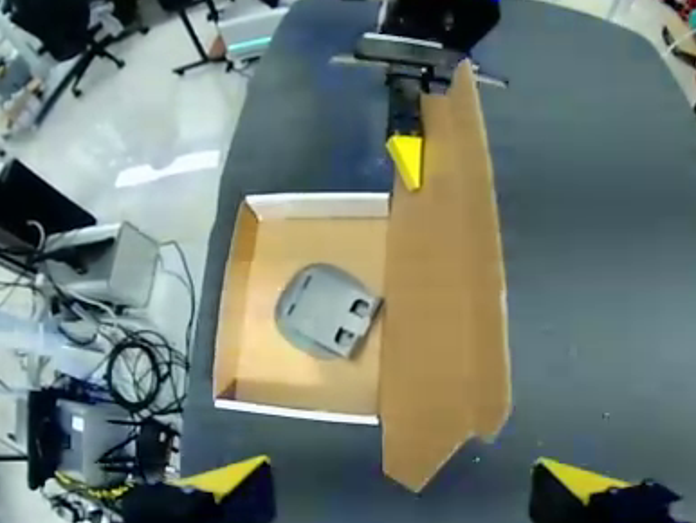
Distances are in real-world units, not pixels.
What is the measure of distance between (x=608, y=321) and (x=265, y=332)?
1.121 ft

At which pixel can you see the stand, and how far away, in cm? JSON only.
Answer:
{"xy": [321, 311], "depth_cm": 33.1}

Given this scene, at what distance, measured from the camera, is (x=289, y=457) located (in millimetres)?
306

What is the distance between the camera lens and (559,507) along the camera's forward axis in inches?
2.66

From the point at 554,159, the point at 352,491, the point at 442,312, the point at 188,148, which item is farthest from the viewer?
the point at 188,148

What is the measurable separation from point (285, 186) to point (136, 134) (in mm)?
1682

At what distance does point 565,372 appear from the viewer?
0.981ft

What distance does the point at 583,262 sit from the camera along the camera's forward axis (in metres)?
0.336

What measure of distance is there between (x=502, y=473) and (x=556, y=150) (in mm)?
364

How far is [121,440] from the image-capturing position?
91.3 centimetres

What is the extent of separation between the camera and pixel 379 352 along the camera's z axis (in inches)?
12.94

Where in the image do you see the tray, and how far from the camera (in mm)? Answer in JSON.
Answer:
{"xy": [247, 311], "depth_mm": 362}

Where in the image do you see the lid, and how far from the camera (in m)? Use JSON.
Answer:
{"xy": [444, 273], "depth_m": 0.192}

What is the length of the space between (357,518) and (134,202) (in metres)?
1.562

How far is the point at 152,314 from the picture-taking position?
111.1cm

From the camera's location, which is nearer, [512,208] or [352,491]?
[352,491]

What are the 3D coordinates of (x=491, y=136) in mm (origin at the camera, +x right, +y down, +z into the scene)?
(163, -153, 407)

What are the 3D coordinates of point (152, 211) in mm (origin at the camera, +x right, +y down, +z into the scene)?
(-798, -225, 1389)

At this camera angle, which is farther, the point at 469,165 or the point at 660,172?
the point at 660,172

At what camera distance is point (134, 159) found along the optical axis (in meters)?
1.547
